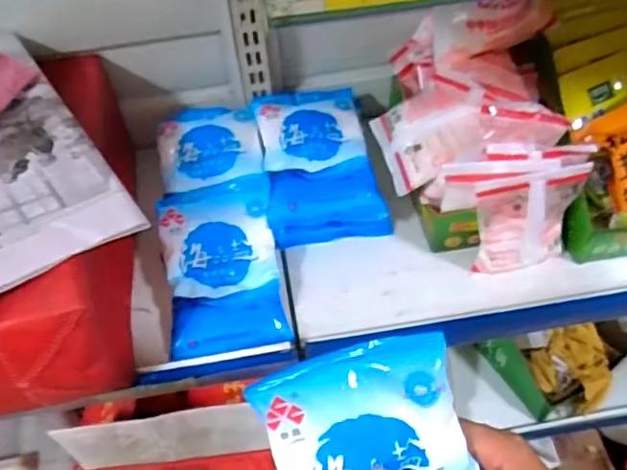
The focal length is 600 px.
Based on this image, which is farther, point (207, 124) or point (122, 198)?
point (207, 124)

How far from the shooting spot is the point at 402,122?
606mm

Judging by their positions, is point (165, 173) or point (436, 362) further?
point (165, 173)

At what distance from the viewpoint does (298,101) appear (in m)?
0.666

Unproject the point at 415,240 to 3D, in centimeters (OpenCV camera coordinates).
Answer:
(10.5, 0.5, 62.1)

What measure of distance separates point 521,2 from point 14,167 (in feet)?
1.496

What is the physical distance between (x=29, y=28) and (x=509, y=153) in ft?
1.606

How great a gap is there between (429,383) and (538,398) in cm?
59.9

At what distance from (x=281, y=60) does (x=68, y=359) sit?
15.20 inches

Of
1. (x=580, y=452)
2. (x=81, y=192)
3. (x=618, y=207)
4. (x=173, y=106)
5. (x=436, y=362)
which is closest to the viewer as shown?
(x=436, y=362)

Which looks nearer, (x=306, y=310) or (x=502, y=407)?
(x=306, y=310)

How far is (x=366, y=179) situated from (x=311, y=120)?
9.0 centimetres

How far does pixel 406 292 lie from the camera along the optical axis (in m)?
0.583

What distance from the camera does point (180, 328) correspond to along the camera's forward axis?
0.561 metres

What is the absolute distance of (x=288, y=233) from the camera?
0.597 meters

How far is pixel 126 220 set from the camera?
473 millimetres

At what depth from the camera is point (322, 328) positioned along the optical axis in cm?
57.2

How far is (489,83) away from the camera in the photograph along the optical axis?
553mm

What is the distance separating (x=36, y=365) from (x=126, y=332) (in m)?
0.112

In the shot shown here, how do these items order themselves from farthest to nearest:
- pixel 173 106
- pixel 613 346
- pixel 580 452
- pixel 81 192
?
1. pixel 580 452
2. pixel 613 346
3. pixel 173 106
4. pixel 81 192

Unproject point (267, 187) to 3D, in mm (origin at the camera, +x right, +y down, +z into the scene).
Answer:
(-46, -47, 594)

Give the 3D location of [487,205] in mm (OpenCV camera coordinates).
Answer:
(153, -26, 529)

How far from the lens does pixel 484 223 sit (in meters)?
0.548
